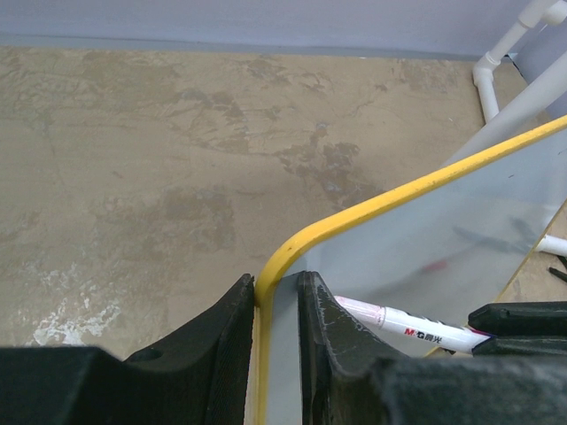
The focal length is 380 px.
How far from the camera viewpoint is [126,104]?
0.460 metres

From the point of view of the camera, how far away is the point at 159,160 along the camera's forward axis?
438mm

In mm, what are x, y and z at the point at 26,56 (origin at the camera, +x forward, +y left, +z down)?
(452, 297, -180)

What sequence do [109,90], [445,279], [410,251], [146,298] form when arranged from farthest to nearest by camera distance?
[109,90] → [146,298] → [445,279] → [410,251]

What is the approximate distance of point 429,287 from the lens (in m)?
0.257

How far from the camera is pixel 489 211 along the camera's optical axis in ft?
0.779

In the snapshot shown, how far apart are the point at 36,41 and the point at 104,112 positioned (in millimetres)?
132

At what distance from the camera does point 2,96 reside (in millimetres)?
420

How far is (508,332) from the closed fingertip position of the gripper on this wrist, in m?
0.097

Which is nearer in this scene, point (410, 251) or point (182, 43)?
point (410, 251)

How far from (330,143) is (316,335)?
1.527ft

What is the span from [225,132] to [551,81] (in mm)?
347

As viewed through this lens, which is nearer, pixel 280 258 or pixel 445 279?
pixel 280 258

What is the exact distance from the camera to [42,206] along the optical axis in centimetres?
37.7

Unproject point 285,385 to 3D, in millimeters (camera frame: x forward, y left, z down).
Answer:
(198, -1, 91)

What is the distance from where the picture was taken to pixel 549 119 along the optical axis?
778mm

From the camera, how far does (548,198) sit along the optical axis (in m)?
0.310

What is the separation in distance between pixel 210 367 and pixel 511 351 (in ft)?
0.416

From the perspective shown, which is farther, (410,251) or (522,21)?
(522,21)

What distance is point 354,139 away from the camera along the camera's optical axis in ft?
1.796

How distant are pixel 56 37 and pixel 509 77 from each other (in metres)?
0.816

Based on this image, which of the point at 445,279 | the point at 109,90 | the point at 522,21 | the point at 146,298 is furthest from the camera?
the point at 522,21

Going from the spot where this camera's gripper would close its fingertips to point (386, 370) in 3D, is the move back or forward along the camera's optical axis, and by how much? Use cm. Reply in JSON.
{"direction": "back", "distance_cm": 11.6}

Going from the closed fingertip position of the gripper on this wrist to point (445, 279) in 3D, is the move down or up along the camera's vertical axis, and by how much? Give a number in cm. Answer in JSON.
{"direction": "down", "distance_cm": 2.3}

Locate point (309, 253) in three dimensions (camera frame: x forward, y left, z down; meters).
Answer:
(0.140, -0.010, 0.015)

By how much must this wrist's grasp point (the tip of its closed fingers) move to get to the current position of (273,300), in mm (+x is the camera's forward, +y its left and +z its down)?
(-6, 3, 7)

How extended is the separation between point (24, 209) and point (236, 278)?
211 millimetres
